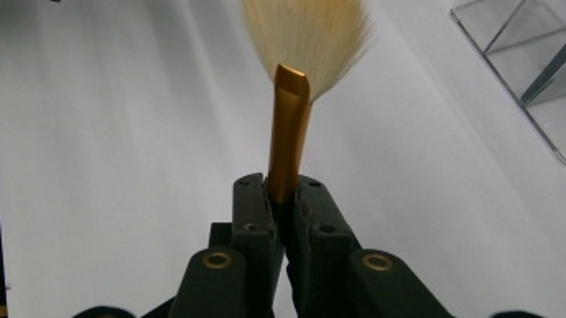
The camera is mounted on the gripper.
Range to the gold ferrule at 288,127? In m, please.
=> Estimated at 0.085 m.
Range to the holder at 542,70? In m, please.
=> Estimated at 0.193 m.
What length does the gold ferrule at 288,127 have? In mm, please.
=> I make the gold ferrule at 288,127 about 35 mm.
